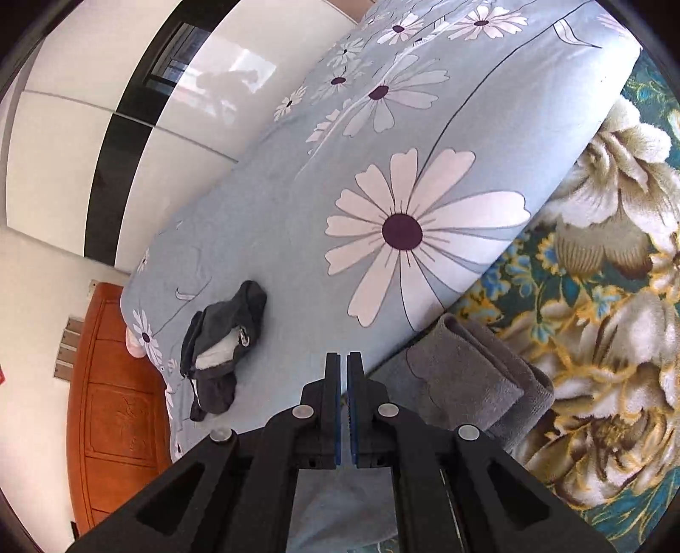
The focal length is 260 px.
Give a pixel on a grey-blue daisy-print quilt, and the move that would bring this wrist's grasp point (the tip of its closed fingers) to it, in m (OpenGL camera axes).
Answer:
(383, 192), offset (0.046, 0.144, -0.133)

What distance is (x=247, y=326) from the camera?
1.273 ft

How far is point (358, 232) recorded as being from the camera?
279mm

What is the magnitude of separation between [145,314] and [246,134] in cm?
101.7

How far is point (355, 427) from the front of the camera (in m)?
0.077

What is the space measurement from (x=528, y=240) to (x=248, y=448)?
24.5cm

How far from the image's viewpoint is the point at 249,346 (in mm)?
409

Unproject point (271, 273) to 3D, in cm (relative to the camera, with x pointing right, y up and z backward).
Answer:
(-11.2, 3.2, -42.5)

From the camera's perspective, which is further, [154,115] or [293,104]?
[154,115]

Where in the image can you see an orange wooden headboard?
(115, 404)

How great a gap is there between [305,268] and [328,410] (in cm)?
27.9

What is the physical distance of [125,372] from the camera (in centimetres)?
96.4

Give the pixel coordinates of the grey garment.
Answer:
[476, 379]

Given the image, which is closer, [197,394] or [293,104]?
[197,394]

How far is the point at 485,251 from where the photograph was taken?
0.611 ft

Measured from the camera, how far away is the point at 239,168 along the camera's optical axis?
94.1cm

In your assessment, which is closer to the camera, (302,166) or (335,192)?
(335,192)

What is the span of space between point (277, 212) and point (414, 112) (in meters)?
0.307

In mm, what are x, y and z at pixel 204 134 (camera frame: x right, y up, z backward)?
(-709, 833, -1058)

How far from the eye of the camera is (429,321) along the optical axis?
228mm
